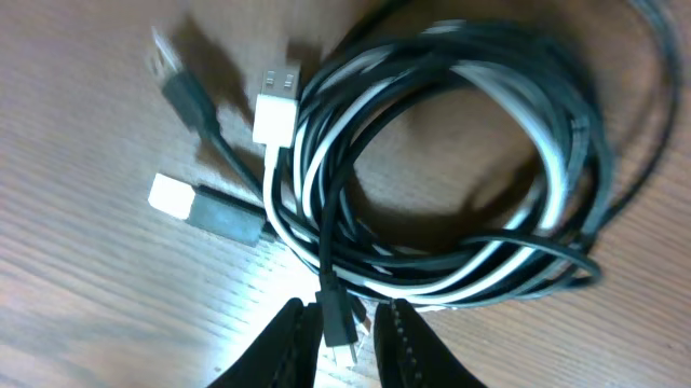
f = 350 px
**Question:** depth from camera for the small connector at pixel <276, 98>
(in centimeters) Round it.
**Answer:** 11 centimeters.

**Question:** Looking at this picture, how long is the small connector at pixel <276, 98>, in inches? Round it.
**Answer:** 1 inch.

